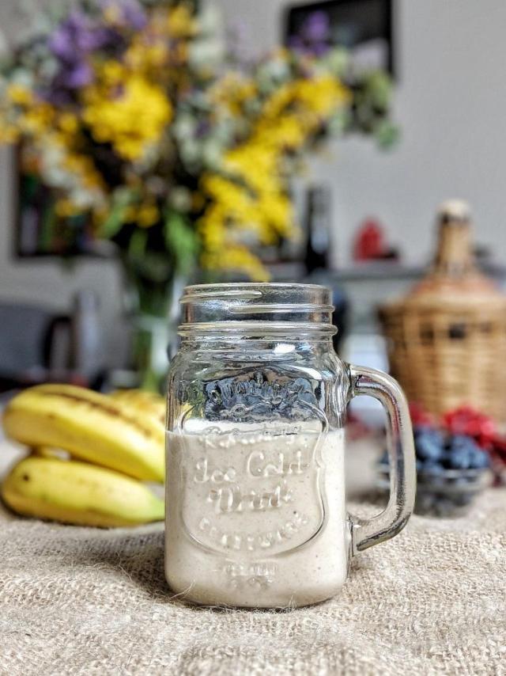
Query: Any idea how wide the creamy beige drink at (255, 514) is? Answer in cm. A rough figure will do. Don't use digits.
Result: eight centimetres
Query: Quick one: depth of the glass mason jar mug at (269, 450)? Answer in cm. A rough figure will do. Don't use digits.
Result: forty-six centimetres
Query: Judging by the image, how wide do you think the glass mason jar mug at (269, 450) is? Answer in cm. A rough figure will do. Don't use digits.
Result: ten centimetres
